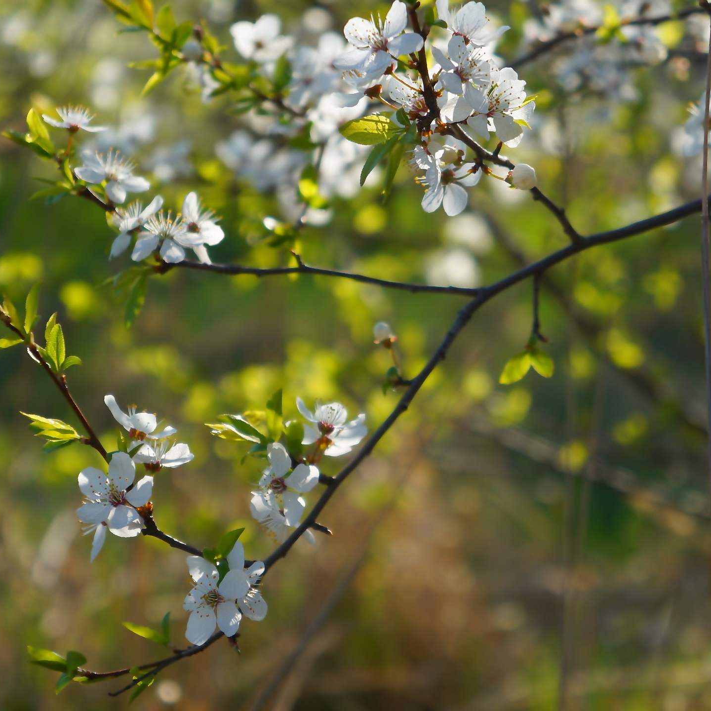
The estimated distance from the dark brown branch at 318,271 to the white blossom at 112,500 is 2.7 in.
Relative to the camera, the white blossom at 112,500 sits at a depth of 8.1 in.
In camera coordinates, the dark brown branch at 318,271 has a depth of 8.5 in.
From the point at 230,566 to the point at 275,500 it is 0.7 in.
The camera is separated from the point at 230,566 by 7.9 in.
The point at 275,500 lies at roughly 8.3 in from the camera.
